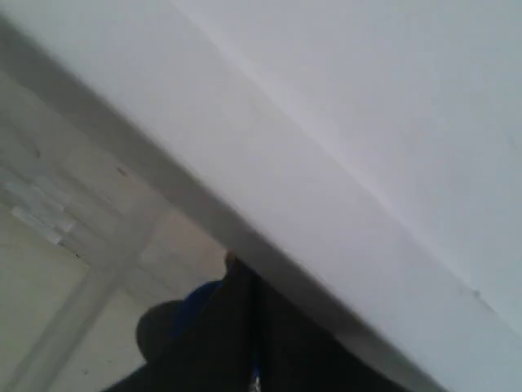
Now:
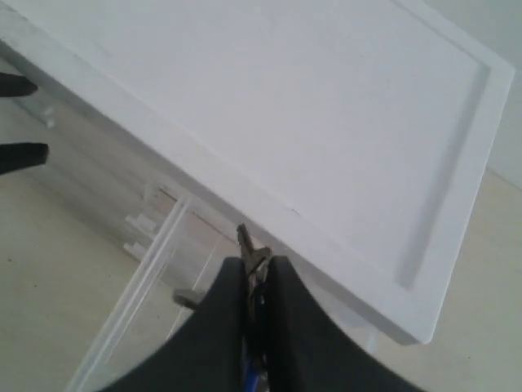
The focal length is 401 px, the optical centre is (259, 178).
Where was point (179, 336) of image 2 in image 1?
on the gripper
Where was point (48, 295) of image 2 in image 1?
out of view
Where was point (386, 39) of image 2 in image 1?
out of view
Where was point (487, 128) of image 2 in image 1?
out of view
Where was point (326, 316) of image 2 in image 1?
on the gripper
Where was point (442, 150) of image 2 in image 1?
out of view
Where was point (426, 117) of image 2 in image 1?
out of view
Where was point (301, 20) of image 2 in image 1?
out of view
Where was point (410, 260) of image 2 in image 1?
out of view
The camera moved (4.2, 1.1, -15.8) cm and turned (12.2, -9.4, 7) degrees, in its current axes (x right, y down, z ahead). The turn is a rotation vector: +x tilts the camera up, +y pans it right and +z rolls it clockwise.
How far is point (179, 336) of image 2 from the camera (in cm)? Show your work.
In image 1: it moves with the camera, so can't triangulate
Depth ≈ 7.6 cm
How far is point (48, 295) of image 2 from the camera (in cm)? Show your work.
In image 1: out of view, so can't triangulate
Depth ≈ 37.8 cm
